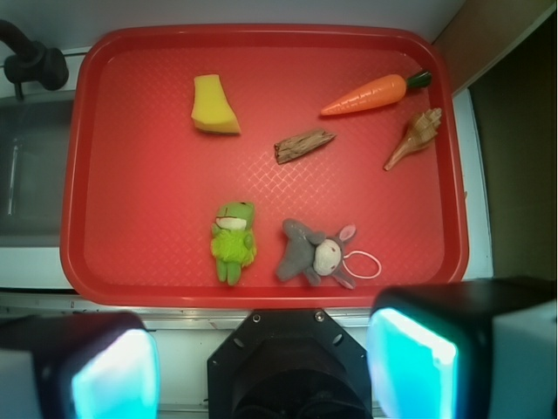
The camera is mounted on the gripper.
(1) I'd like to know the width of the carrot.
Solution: It's about 2.8 cm across.
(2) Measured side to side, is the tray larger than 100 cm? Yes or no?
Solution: No
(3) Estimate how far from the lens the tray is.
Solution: I'd estimate 28.7 cm.
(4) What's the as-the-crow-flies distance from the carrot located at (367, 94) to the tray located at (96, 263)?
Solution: Roughly 32.9 cm.
